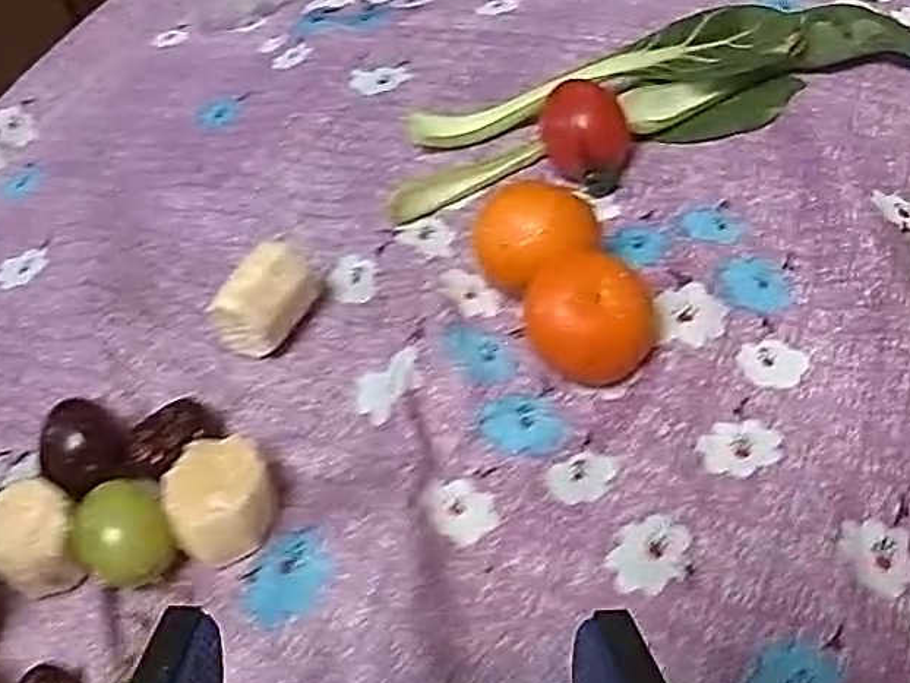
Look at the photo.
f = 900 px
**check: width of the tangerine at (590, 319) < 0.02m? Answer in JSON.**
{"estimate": false}

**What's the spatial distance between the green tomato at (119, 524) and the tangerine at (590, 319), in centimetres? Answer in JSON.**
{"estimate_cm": 12.8}

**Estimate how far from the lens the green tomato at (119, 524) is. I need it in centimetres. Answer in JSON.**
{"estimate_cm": 21.8}

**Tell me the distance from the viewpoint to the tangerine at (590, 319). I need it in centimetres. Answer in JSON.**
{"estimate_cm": 21.8}

